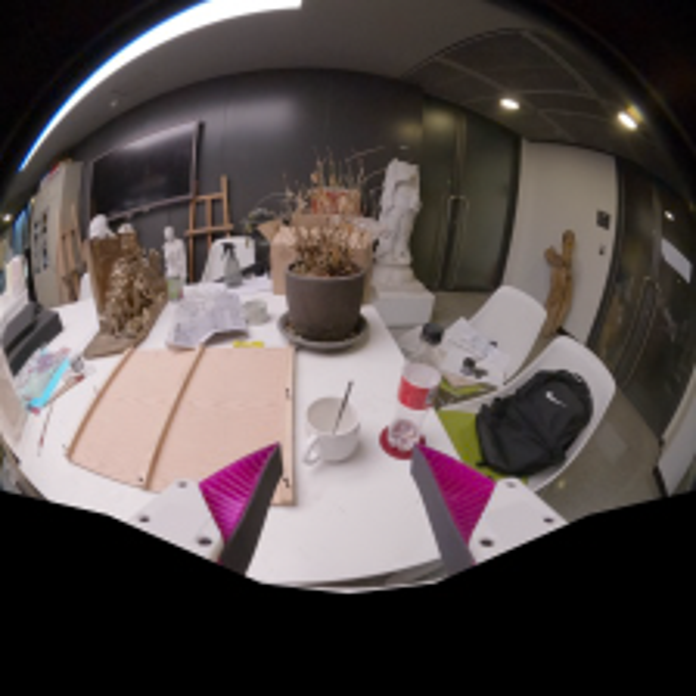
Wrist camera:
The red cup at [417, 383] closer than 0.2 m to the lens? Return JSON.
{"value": false}

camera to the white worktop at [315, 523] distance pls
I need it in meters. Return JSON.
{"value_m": 0.344}

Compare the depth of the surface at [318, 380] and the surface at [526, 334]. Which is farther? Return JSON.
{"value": "surface at [526, 334]"}

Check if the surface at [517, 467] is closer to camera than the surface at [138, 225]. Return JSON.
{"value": true}

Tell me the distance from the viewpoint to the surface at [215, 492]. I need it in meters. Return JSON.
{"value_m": 0.091}

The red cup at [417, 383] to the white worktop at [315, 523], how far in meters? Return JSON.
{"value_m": 0.265}

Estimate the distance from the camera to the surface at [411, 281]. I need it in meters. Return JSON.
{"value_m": 2.484}

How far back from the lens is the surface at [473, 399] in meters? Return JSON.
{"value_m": 1.012}

